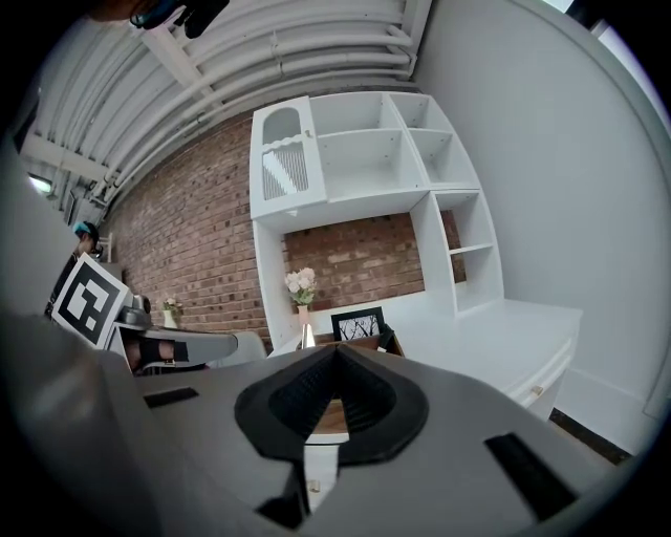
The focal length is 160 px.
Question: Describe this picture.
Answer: A fisheye view from a gripper shows a white desk with a shelving hutch holding flowers and a framed picture, in front of a brick wall.

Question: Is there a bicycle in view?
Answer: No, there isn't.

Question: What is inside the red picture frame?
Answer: The frame is black, not red, and its picture shows dark branch-like shapes on a pale background.

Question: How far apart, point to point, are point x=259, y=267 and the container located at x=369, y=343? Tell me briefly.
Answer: Somewhere around 46.6 cm.

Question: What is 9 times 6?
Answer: 9 times 6 is 54.

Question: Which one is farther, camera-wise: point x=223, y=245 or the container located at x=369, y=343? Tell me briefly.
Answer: Probably point x=223, y=245.

